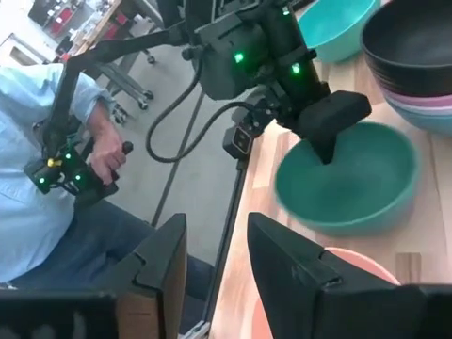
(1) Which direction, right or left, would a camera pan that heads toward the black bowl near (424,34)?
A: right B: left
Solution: A: right
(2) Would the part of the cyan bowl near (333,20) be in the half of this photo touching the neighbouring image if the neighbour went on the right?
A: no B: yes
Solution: B: yes
